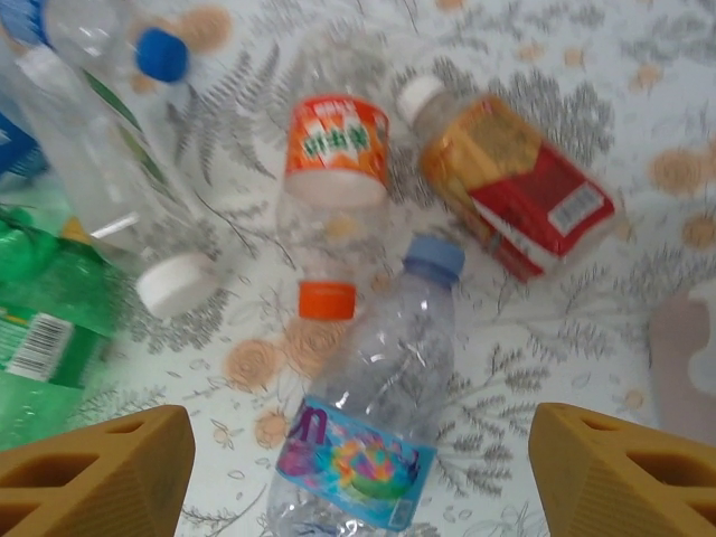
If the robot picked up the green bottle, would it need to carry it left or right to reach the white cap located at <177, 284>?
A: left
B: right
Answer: B
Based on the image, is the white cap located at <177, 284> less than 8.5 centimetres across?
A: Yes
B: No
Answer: A
